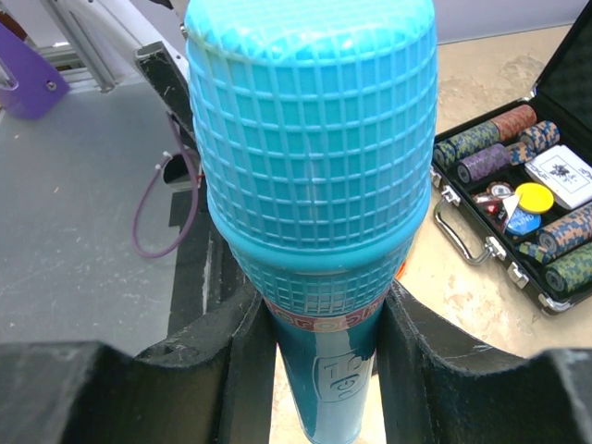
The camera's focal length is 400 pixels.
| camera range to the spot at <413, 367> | 7.3 centimeters. |
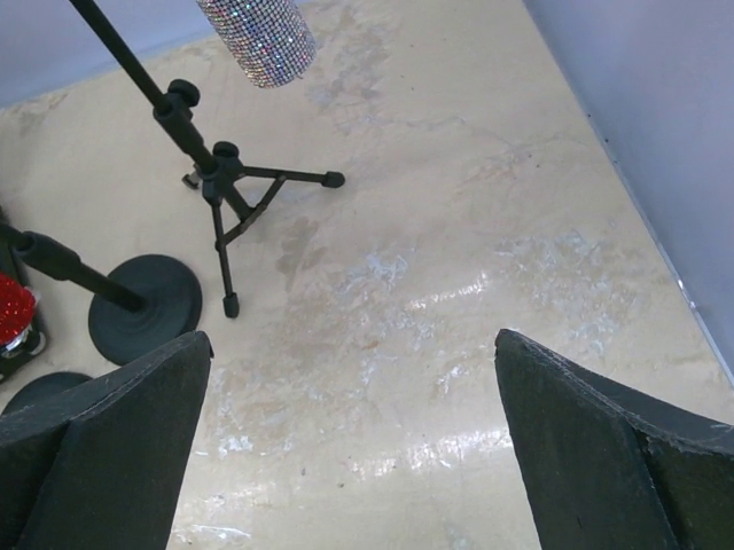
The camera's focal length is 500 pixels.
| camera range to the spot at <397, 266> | 43.6 centimeters. |
